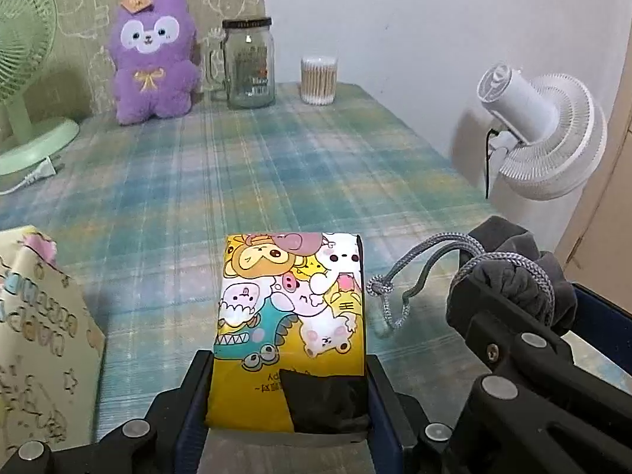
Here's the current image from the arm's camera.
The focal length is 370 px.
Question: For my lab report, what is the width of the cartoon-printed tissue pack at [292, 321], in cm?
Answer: About 4.6 cm across.

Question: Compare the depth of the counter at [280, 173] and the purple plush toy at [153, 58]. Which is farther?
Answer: Farther: the purple plush toy

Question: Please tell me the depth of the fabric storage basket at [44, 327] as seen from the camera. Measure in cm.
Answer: Looks like 14.0 cm.

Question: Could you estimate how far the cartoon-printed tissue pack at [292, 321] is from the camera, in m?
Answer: That's 0.111 m.

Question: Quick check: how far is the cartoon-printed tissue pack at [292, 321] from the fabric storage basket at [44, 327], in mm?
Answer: Close to 117 mm.

